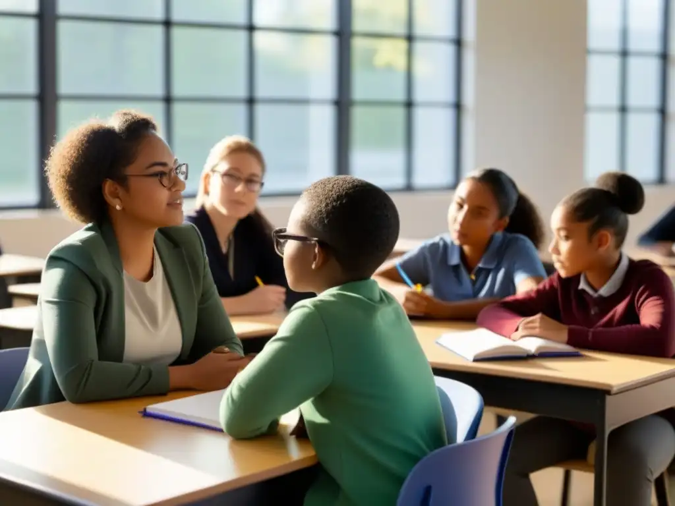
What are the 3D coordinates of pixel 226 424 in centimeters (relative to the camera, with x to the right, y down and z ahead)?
(-19, 30, 182)

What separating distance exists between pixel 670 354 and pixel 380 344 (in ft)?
4.14

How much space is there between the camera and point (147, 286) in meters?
2.37

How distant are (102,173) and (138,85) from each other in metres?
4.26

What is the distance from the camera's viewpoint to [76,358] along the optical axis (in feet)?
6.98

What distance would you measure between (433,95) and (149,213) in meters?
5.96

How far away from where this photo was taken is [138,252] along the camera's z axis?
2391mm

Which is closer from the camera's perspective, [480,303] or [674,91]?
[480,303]

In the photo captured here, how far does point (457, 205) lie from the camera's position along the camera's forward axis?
137 inches

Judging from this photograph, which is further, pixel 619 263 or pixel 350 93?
pixel 350 93

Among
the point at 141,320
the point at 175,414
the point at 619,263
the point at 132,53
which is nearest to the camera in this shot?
the point at 175,414

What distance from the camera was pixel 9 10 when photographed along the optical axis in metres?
5.84

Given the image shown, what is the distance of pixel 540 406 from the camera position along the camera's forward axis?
99.2 inches

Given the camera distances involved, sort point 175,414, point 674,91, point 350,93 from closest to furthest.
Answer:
point 175,414 < point 350,93 < point 674,91

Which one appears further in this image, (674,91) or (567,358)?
(674,91)

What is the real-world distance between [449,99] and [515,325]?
17.6ft

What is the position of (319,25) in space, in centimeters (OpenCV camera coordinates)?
(-13, -160, 735)

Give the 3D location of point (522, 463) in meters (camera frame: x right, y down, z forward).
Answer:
(0.49, 0.56, 2.78)

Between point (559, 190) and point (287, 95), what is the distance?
2.46 metres

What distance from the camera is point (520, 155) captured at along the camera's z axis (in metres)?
8.05

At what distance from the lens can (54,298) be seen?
2154 millimetres

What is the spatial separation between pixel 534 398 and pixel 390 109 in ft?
18.0

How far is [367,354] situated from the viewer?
5.77 feet
